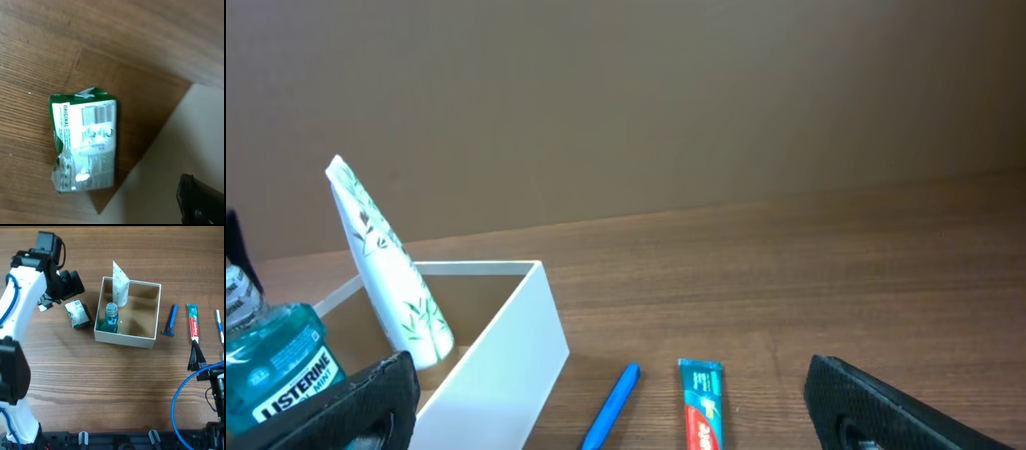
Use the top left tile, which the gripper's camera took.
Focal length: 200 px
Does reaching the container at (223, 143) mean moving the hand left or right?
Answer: right
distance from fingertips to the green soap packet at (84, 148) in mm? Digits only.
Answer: 75
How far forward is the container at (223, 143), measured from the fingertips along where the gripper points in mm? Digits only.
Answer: 54
